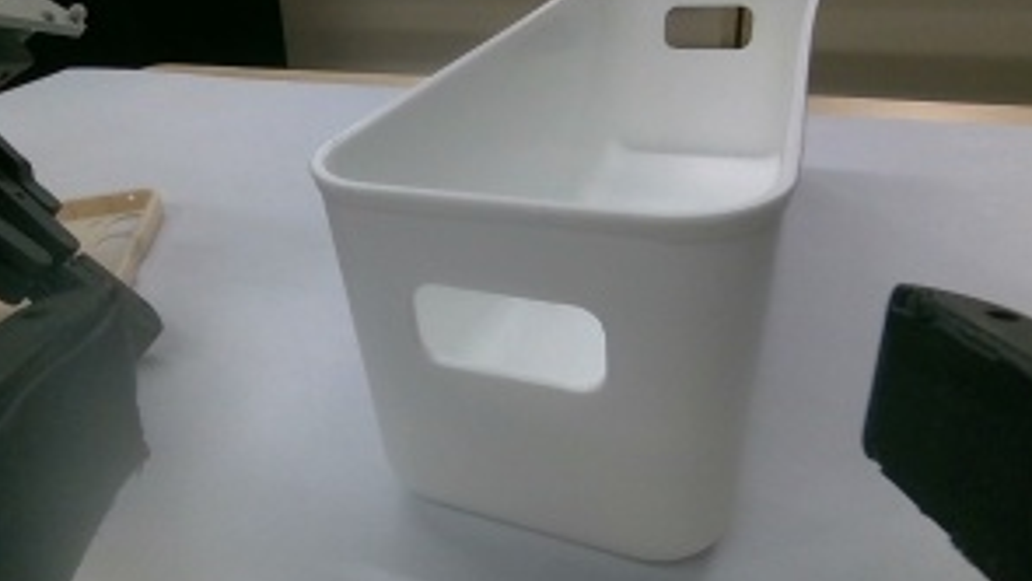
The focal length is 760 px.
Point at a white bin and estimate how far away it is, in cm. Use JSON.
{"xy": [568, 148], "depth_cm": 34.1}
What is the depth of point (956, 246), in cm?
29.8
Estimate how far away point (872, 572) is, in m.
0.18
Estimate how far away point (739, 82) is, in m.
0.36
